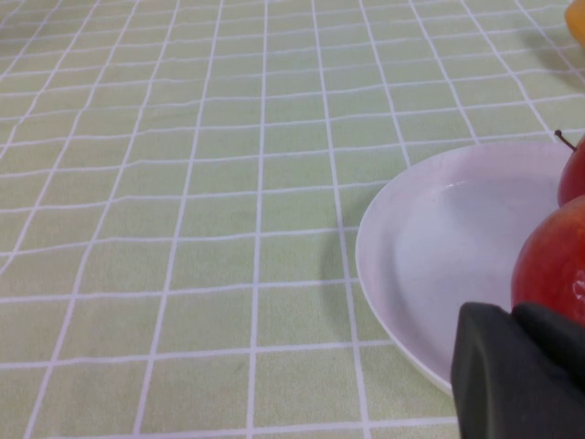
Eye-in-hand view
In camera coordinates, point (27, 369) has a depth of 263 mm.
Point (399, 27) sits 512 mm from the camera.
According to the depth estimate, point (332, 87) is 441 mm from the camera.
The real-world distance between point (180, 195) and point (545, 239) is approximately 220 mm.
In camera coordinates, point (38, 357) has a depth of 268 mm.
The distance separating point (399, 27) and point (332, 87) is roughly 121 mm.
